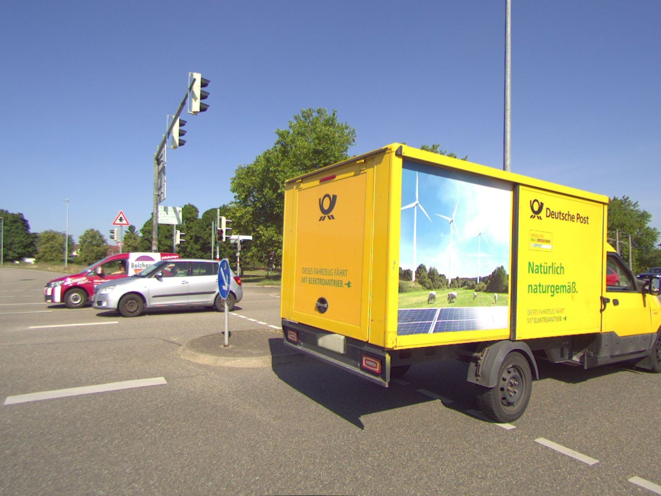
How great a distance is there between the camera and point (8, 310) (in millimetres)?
10578

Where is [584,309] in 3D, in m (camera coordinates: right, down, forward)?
(2.83, 0.66, 4.67)

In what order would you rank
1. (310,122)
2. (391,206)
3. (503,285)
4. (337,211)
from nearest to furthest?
1. (310,122)
2. (337,211)
3. (391,206)
4. (503,285)

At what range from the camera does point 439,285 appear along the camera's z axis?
335 centimetres

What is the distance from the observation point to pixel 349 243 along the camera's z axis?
2865 millimetres

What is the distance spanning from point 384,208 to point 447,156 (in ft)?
2.38

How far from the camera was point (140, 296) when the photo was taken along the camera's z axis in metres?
10.2

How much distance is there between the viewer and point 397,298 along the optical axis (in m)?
3.12

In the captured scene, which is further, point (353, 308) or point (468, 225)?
point (468, 225)

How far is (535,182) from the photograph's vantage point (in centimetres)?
400

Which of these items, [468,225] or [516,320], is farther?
[516,320]

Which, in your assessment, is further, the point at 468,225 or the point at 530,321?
the point at 530,321

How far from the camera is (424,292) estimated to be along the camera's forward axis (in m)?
3.27

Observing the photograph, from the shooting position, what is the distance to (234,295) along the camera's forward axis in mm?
3276

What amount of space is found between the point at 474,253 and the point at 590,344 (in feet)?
8.04

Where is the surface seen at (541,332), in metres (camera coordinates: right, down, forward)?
(2.08, 0.81, 4.11)

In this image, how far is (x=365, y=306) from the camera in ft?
9.70

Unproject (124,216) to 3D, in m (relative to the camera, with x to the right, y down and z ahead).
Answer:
(-10.52, -1.55, 20.36)

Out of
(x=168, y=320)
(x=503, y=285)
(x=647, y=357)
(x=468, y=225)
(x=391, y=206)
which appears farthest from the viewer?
(x=168, y=320)

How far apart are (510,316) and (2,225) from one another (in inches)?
3672

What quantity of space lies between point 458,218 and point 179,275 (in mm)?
9024

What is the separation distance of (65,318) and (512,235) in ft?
30.7

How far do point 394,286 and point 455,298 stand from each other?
695mm
